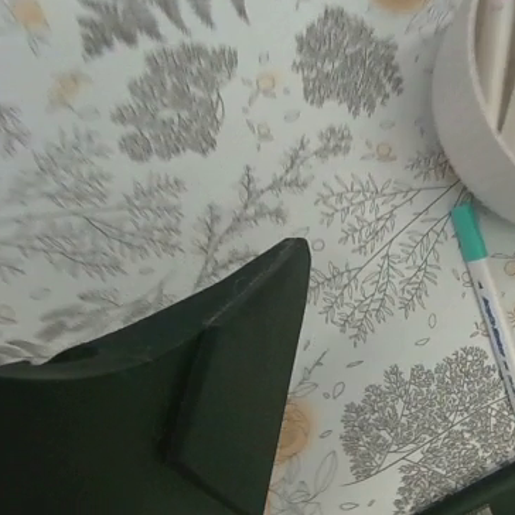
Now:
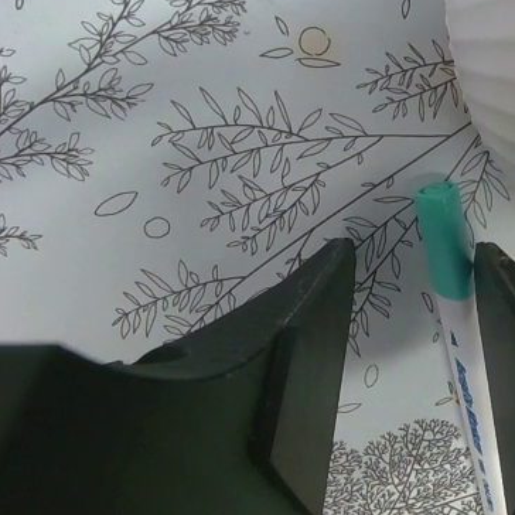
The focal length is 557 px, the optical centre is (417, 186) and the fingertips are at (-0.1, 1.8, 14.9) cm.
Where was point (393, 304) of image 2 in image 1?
[437, 277]
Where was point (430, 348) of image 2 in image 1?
[462, 302]
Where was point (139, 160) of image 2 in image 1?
[309, 212]
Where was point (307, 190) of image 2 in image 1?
[388, 219]
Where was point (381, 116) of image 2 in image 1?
[418, 180]
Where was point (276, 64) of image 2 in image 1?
[368, 161]
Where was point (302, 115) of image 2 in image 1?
[381, 183]
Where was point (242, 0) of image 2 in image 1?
[351, 136]
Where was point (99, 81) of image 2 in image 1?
[291, 177]
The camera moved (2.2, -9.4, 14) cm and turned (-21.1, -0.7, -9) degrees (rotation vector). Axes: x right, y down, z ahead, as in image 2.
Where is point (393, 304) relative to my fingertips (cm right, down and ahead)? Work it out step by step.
Same point in image 1: (437, 277)
Lens distortion: small
With the camera's turn undone = (437, 277) rotated by (21.1, 0.7, 9) degrees = (446, 73)
Shift in y = 73 - 304 = -231 px
Pixels from centre = 73 - 186 = -113 px
Depth = (focal length · move down - pixels from centre · move ahead) / shift = (557 · (-9.4) - (-113) · 14) / (-231) = (-5235.8 - (-1582)) / (-231) = -3653.8 / (-231) = 15.8 cm
Right of the camera = (x - centre x) · depth / focal length = (393 - 417) · 15.8 / 557 = -0.7 cm
Down from the camera = (y - centre y) · depth / focal length = (304 - 186) · 15.8 / 557 = 3.3 cm
Offset = (right, down, depth) - fingertips = (-0.7, 3.3, 15.8) - (-0.1, 1.8, 14.9) = (-0.6, 1.5, 0.9) cm
Between the fingers? maybe
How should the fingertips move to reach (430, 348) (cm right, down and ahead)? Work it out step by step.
Same point in image 1: (462, 302)
Lens distortion: small
With the camera's turn undone = (462, 302) rotated by (21.1, 0.7, 9) degrees = (466, 101)
Shift in y = 101 - 348 = -247 px
Pixels from centre = 101 - 186 = -85 px
Depth = (focal length · move down - pixels from centre · move ahead) / shift = (557 · (-9.4) - (-85) · 14) / (-247) = (-5235.8 - (-1190)) / (-247) = -4045.8 / (-247) = 16.4 cm
Right of the camera = (x - centre x) · depth / focal length = (430 - 417) · 16.4 / 557 = 0.4 cm
Down from the camera = (y - centre y) · depth / focal length = (348 - 186) · 16.4 / 557 = 4.8 cm
Offset = (right, down, depth) - fingertips = (0.4, 4.8, 16.4) - (-0.1, 1.8, 14.9) = (0.5, 3.0, 1.5) cm
Between the fingers? no
